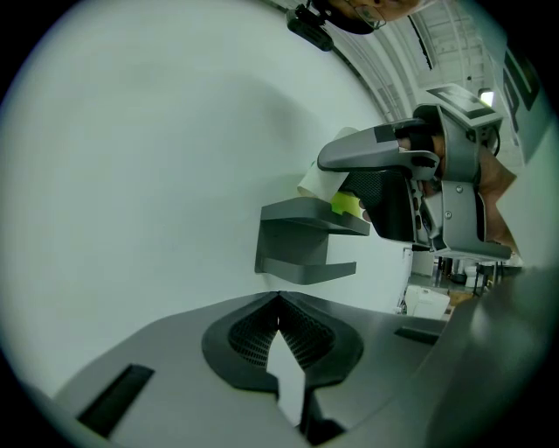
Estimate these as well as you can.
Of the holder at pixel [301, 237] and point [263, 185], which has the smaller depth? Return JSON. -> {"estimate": "point [263, 185]"}
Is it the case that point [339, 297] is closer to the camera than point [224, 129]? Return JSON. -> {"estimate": false}
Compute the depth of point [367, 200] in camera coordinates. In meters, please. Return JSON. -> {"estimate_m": 0.140}
